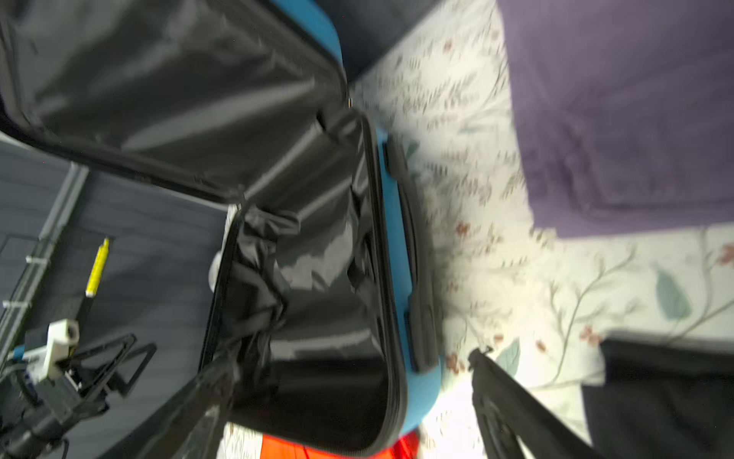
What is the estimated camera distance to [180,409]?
2.69 inches

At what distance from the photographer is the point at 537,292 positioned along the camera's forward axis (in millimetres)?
216

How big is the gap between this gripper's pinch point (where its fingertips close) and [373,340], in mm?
195

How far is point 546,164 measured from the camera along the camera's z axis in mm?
217

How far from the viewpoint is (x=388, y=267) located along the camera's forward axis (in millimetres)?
214

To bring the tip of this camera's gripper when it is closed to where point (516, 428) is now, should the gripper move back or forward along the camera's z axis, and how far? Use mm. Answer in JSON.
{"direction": "back", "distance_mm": 25}

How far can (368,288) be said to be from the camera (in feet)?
0.94

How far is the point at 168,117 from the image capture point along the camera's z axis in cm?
33.2

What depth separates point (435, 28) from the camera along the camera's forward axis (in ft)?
1.25

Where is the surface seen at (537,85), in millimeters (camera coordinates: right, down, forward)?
(167, -118, 233)

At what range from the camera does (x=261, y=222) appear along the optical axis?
506mm

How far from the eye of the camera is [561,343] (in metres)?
0.20

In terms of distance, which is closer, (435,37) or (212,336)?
(435,37)

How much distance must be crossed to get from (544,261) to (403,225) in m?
0.12

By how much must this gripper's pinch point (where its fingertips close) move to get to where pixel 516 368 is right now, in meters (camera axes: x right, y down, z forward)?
(0.136, 0.062, 0.119)

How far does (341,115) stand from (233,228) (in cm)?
31.8

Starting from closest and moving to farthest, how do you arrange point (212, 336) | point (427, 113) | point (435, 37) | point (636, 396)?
1. point (636, 396)
2. point (427, 113)
3. point (435, 37)
4. point (212, 336)

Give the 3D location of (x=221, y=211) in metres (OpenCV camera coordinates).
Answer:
(-0.477, -0.043, 0.932)

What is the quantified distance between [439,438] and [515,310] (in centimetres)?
13.4

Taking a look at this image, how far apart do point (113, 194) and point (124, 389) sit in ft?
1.77

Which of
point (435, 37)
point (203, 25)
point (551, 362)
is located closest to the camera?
point (551, 362)

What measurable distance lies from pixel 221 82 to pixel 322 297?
0.29m

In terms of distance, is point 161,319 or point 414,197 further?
point 161,319

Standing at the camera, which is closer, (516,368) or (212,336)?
(516,368)

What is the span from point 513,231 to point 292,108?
11.05 inches

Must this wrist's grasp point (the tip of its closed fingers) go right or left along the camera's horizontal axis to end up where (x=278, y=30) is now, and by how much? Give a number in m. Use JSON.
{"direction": "left", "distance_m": 0.067}

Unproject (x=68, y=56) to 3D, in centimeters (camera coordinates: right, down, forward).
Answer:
(-28.3, -15.6, 25.5)
